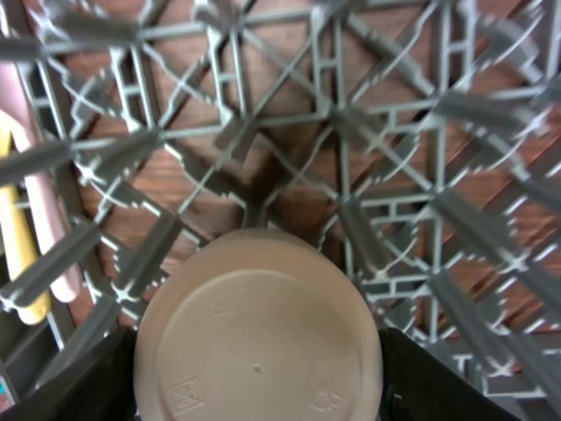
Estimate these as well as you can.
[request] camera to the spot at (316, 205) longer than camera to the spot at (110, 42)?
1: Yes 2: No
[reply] 1
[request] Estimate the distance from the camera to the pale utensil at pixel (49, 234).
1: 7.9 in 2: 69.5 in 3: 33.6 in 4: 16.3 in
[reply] 1
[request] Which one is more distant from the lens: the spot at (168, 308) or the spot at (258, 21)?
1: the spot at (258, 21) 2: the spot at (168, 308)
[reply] 1
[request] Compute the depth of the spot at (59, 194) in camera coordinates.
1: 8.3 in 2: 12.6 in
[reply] 1
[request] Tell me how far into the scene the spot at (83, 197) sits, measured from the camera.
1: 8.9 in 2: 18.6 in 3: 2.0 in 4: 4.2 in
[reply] 1
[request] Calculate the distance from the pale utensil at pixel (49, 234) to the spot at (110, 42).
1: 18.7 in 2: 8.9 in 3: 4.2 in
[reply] 3
